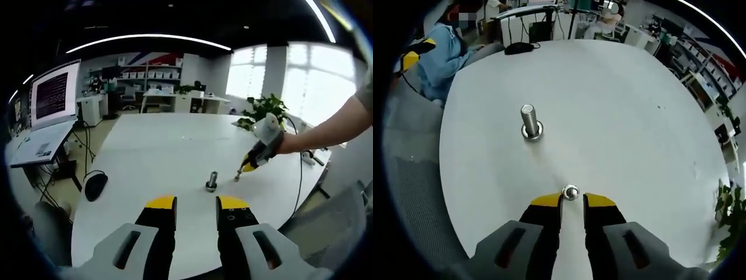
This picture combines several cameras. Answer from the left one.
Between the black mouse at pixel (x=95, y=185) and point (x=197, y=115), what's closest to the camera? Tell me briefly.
I'd say the black mouse at pixel (x=95, y=185).
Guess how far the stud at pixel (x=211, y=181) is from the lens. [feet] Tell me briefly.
1.2 feet or so.
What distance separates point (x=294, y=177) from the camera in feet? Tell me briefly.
It's about 1.5 feet away.
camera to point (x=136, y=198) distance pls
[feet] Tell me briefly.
It's about 1.0 feet away.
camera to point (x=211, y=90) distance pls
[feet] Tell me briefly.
Around 17.5 feet.
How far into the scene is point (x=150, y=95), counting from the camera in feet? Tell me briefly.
I'd estimate 9.2 feet.
